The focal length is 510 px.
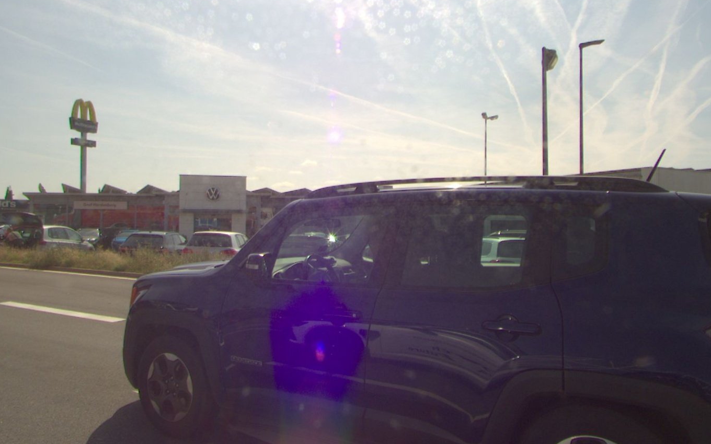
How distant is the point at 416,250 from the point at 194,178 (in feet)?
108

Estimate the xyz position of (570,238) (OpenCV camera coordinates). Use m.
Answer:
(0.99, 0.07, 2.46)

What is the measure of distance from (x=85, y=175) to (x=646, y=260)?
5629cm

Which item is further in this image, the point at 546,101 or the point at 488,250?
the point at 546,101

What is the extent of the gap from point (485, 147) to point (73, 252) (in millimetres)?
31530

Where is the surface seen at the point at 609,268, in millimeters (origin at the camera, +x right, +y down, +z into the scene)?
(1099, 190, 2311)

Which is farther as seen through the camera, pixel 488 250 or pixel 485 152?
pixel 485 152

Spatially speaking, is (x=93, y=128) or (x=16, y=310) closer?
(x=16, y=310)

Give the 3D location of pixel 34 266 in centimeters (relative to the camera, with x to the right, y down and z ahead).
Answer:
(-903, 121, 1394)

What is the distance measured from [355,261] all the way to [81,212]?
120 feet

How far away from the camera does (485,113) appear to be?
128 feet

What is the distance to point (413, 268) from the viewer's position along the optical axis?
275cm

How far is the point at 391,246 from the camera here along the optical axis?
2.69m

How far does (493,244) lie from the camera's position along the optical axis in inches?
99.7

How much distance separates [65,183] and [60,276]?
87.9 ft

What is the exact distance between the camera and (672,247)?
2.22 m

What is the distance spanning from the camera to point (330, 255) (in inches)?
181

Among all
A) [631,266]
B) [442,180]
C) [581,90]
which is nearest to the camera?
[631,266]

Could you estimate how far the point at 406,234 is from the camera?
108 inches

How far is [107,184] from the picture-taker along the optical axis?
3578 cm

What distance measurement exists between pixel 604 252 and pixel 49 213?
142 feet

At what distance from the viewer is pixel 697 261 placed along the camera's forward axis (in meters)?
2.19

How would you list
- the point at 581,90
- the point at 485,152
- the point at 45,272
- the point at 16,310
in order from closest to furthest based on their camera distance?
the point at 16,310 < the point at 45,272 < the point at 581,90 < the point at 485,152
